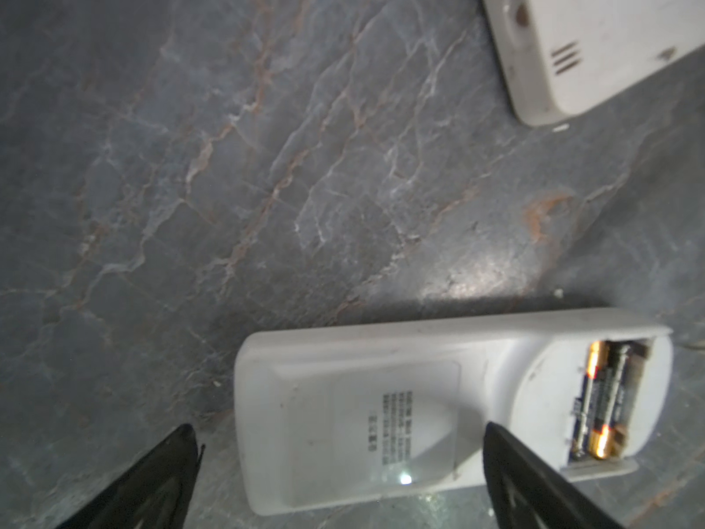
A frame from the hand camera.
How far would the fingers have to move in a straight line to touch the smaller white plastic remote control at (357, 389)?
About 2.0 cm
